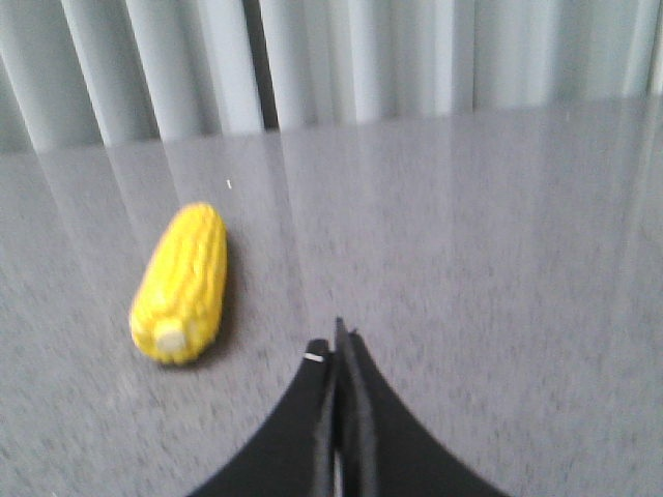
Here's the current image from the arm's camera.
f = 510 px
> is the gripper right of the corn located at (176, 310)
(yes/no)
Yes.
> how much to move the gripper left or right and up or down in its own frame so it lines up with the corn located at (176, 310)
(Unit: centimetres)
8.8 cm left; 6.7 cm down.
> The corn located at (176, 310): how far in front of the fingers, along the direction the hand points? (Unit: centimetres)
15.3 cm.
